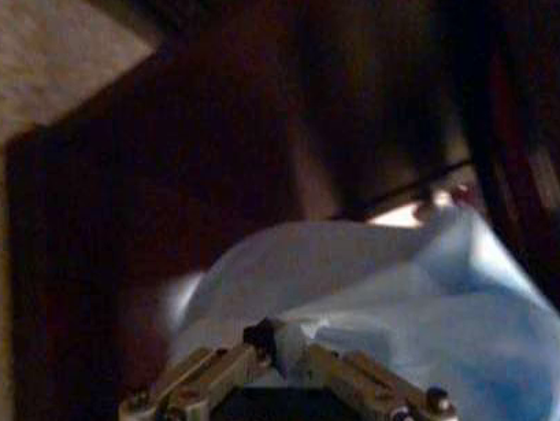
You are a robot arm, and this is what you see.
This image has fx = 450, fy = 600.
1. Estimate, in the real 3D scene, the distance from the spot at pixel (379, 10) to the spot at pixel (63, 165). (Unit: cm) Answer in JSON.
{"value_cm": 45.4}
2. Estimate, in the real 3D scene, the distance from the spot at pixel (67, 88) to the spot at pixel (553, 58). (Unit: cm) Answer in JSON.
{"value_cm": 73.3}
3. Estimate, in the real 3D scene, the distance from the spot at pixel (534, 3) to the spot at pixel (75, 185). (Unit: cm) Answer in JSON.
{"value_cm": 57.2}
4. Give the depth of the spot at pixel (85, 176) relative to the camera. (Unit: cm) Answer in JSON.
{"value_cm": 63.1}
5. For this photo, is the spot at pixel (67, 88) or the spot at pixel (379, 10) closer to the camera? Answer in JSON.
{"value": "spot at pixel (379, 10)"}
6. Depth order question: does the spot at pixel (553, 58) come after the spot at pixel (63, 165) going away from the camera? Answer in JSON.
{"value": false}
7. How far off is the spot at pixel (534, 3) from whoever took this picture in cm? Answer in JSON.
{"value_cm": 41.3}
